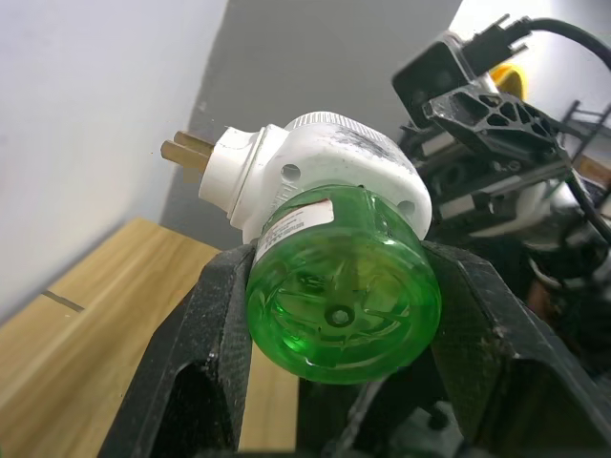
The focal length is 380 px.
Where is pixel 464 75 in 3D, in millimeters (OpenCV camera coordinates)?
(76, -72, 179)

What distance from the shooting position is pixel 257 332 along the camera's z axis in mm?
84

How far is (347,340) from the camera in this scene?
0.283 ft

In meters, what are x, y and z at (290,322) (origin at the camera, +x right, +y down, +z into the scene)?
(-0.003, 0.021, 0.085)

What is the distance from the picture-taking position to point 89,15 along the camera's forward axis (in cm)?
31.1

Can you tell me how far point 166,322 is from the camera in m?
0.066

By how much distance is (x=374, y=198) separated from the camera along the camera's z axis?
94 mm

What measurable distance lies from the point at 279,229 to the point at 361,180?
0.032 metres

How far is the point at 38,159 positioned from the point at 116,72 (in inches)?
5.07

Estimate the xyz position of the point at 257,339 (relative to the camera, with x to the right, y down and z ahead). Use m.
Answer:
(-0.011, 0.026, 0.085)

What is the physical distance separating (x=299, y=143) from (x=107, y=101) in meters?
0.364

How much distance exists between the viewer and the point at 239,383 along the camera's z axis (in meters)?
0.072

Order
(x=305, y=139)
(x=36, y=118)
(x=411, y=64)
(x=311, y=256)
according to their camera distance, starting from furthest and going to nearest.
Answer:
1. (x=36, y=118)
2. (x=411, y=64)
3. (x=305, y=139)
4. (x=311, y=256)

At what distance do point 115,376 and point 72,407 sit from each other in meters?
0.043

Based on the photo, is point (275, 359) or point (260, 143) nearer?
point (275, 359)

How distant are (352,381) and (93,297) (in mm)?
408

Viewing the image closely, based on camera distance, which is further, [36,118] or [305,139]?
[36,118]

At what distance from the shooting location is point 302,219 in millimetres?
84

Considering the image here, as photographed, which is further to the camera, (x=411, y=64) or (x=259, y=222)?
(x=411, y=64)

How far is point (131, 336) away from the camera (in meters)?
0.385

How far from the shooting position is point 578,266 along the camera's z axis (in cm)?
25.7

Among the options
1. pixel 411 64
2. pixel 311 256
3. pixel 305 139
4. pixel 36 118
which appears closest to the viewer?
pixel 311 256
